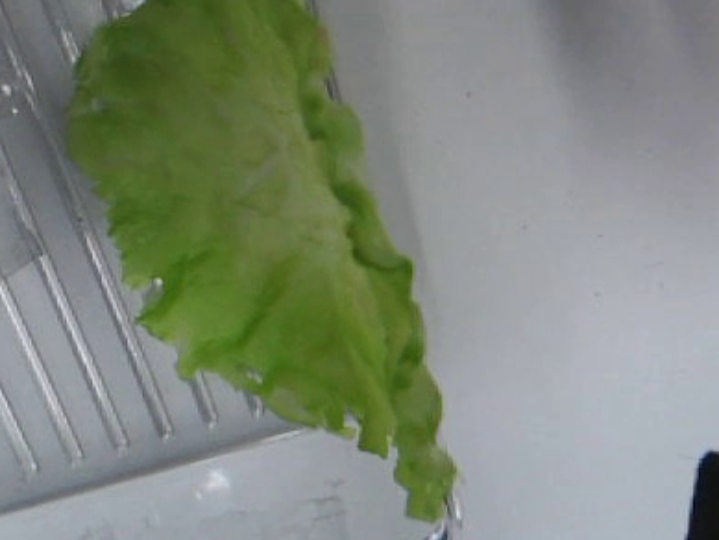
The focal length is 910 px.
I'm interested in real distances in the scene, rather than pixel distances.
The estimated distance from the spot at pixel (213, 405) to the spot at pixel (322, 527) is 4 cm.
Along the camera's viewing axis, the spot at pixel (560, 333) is 21 cm out.
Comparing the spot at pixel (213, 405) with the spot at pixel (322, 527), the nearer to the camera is the spot at pixel (322, 527).
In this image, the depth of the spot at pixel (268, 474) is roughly 20 cm.
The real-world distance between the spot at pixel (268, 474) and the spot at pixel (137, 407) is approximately 3 cm.
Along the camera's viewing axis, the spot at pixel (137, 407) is 21 cm out.
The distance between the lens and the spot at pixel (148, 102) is 18 cm.
